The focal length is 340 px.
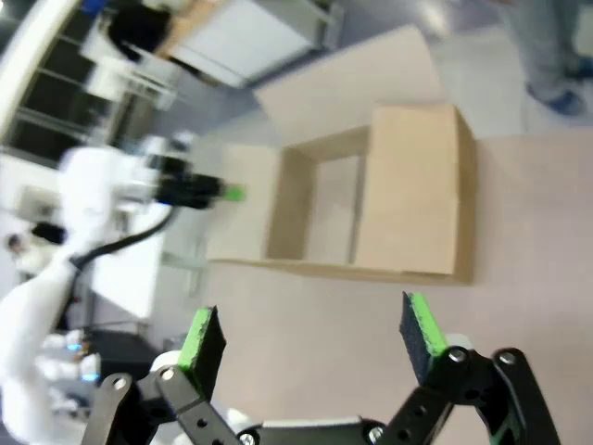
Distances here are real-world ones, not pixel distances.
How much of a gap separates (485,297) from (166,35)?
120.52 inches

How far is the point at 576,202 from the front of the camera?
356 millimetres

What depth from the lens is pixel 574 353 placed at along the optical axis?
0.32m

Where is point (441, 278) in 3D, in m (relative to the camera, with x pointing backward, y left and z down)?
(-0.420, -0.193, 0.065)

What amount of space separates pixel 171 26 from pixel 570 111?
2910 mm

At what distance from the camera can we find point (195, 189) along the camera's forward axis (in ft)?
1.93

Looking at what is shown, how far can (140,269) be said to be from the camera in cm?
148.8

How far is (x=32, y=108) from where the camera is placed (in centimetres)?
413.0

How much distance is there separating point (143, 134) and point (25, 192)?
2.22 metres

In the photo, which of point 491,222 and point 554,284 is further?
point 491,222

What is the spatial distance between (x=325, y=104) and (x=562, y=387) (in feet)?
1.86

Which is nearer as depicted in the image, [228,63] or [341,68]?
[341,68]

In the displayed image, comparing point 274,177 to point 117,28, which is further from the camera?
point 117,28

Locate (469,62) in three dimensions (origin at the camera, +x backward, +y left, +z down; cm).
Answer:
(-135.1, -83.6, -81.1)

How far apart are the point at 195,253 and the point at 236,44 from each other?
67.16 inches

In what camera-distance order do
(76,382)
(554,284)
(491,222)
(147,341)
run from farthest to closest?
(147,341) > (76,382) > (491,222) > (554,284)

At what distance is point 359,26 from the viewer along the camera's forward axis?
6.404 ft

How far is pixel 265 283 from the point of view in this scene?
77.1 centimetres

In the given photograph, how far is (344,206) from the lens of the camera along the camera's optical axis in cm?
65.6

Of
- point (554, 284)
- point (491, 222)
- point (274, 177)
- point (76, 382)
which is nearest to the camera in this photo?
point (554, 284)

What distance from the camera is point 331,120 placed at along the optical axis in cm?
56.2

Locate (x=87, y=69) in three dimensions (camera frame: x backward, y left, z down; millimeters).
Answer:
(-4724, 3723, -2861)

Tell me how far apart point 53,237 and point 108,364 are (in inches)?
116.27
